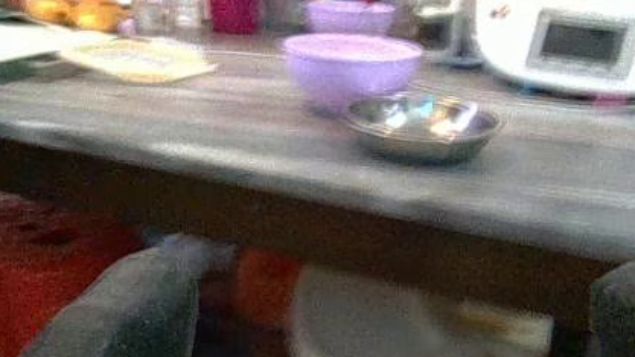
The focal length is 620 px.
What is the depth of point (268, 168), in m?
0.465
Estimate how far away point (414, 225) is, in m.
0.437
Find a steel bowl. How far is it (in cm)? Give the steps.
Location: (402, 121)
Endpoints: (349, 123), (496, 133)
Span in pixels = sqrt((496 - 349)^2 + (133 - 123)^2) = 147 px
Real span ≈ 11.8 cm
Distance = focal length * real span / span in pixels = 620 * 11.8 / 147 = 49.8 cm
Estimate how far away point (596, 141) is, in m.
0.590
